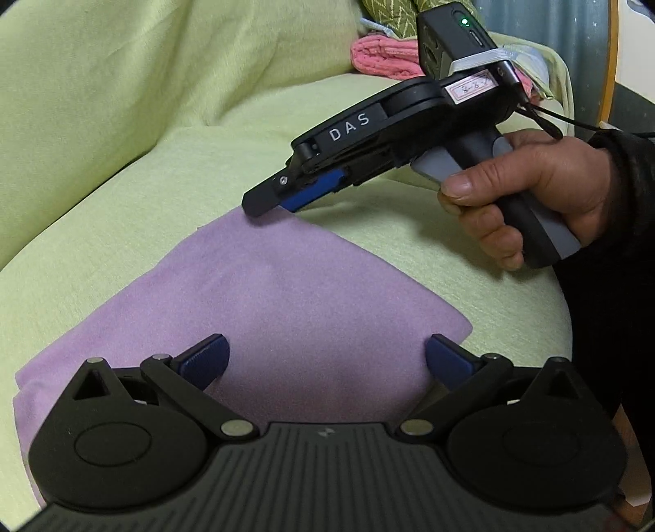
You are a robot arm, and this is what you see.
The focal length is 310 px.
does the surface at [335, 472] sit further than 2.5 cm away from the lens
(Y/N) Y
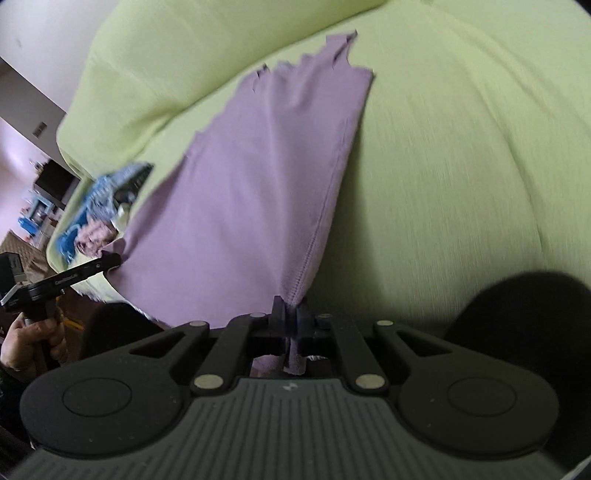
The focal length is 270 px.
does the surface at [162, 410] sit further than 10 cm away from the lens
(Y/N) N
